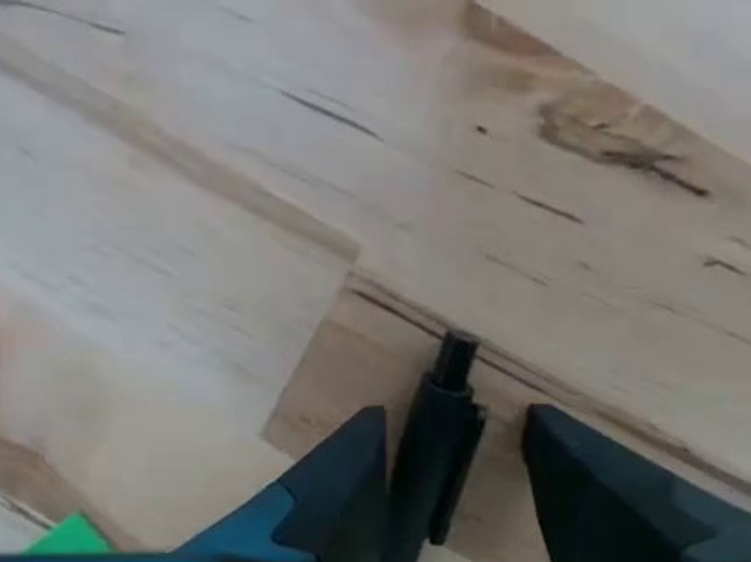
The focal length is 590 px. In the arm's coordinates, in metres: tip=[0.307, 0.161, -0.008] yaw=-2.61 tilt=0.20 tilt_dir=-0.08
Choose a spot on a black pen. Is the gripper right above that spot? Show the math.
Black pen: pixel (442, 437)
Going straight down, the gripper lands at: (467, 429)
Gap right in the picture ≈ -0.004 m
Gap up in the picture ≈ 0.000 m
Picture right, in the arm's axes = (cos(yaw), sin(yaw)) = (cos(-2.61), sin(-2.61)) = (-0.862, -0.507)
Picture up, in the arm's axes = (-sin(yaw), cos(yaw)) = (0.507, -0.862)
Move = gap right * picture right + gap up * picture up = -0.004 * (-0.862, -0.507) + 0.000 * (0.507, -0.862) = (0.003, 0.002) m
Goal = tip + move = (0.307, 0.161) + (0.003, 0.002) = (0.310, 0.163) m
Length of the move = sqrt(0.003^2 + 0.002^2) = 0.004 m
Lined up (within 0.02 m)? 0.004 < 0.02, so yes
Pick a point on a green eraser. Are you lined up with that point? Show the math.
Green eraser: pixel (71, 535)
Going straight down, the gripper lands at: (467, 429)
Gap right in the picture ≈ -0.083 m
Gap up in the picture ≈ -0.029 m
Picture right, in the arm's axes = (cos(yaw), sin(yaw)) = (cos(-2.61), sin(-2.61)) = (-0.862, -0.507)
Picture up, in the arm's axes = (-sin(yaw), cos(yaw)) = (0.507, -0.862)
Move = gap right * picture right + gap up * picture up = -0.083 * (-0.862, -0.507) + (-0.029) * (0.507, -0.862) = (0.057, 0.067) m
Goal = tip + move = (0.307, 0.161) + (0.057, 0.067) = (0.364, 0.228) m
Length of the move = sqrt(0.057^2 + 0.067^2) = 0.088 m
Lined up (within 0.02 m)? 0.088 >= 0.02, so no
